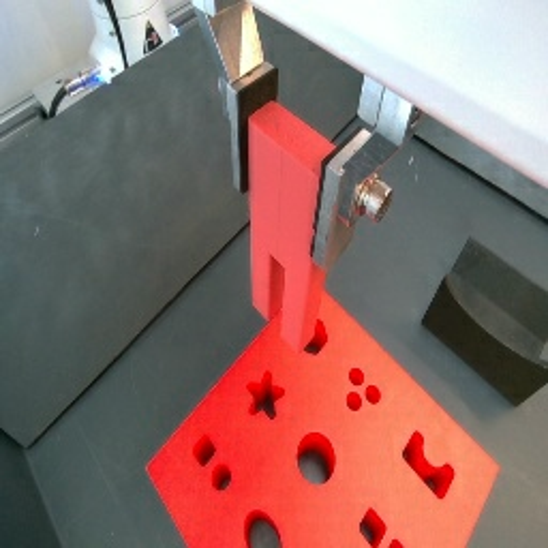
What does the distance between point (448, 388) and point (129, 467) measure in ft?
1.18

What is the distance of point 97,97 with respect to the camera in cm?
38.3

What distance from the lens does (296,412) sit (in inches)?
12.77

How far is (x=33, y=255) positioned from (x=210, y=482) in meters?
0.26

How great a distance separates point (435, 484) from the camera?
12.55 inches

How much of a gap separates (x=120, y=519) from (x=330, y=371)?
23.9 cm

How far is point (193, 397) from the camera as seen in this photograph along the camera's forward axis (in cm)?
38.6

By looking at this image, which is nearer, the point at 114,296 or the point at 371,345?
the point at 371,345

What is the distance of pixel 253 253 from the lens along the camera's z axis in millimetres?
180

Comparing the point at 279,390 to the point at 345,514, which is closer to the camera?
the point at 345,514

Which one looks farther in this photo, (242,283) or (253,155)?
(242,283)

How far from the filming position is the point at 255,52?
0.13 metres

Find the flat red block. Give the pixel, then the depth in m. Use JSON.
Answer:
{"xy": [324, 439], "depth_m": 0.319}

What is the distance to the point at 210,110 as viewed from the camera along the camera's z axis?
0.45m

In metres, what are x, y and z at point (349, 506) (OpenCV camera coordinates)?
(0.071, 0.149, 0.287)

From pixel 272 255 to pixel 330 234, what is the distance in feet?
0.15

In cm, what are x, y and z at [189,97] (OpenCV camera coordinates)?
(-10.2, -17.5, 43.6)

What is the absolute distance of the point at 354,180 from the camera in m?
0.11
